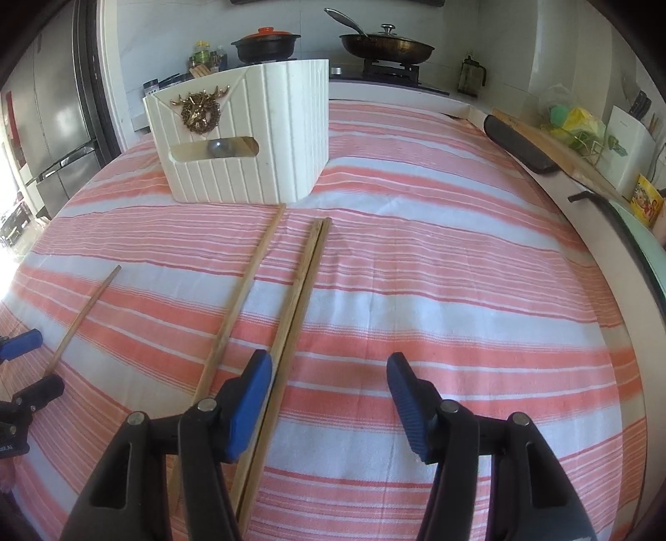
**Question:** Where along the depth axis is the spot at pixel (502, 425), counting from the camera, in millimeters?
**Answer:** 63 mm.

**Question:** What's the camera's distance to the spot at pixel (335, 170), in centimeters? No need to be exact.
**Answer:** 25 cm.

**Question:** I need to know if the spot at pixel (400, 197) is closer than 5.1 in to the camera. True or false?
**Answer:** False.

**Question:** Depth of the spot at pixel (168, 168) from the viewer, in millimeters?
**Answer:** 193 mm.

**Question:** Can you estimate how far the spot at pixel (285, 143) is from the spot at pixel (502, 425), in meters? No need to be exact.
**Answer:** 0.21 m.

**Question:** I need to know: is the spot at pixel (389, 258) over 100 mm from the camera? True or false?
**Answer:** True.

